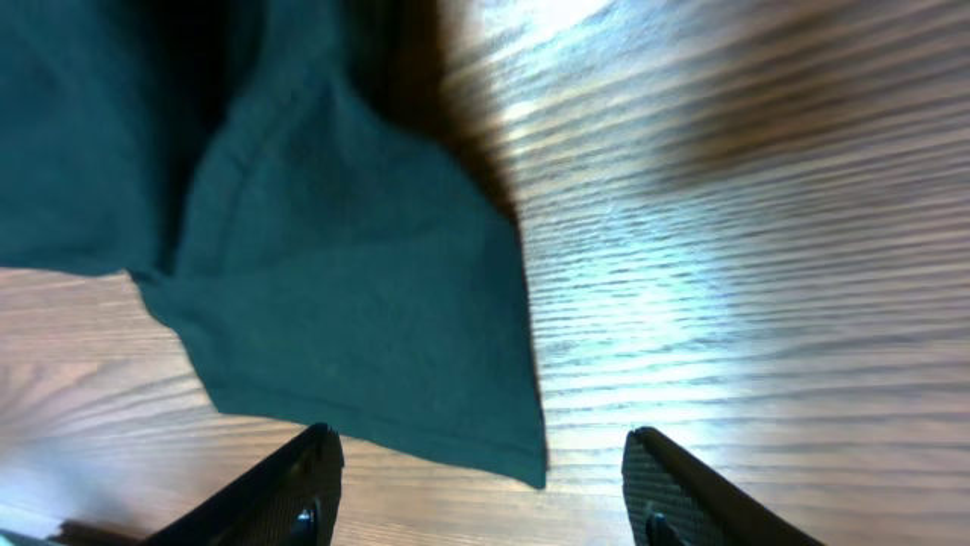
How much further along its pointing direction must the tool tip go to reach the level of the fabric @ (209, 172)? Approx. 8.0 cm
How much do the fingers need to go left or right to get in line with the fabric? 8.5 cm left
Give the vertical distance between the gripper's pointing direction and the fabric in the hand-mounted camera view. 3.6 cm up
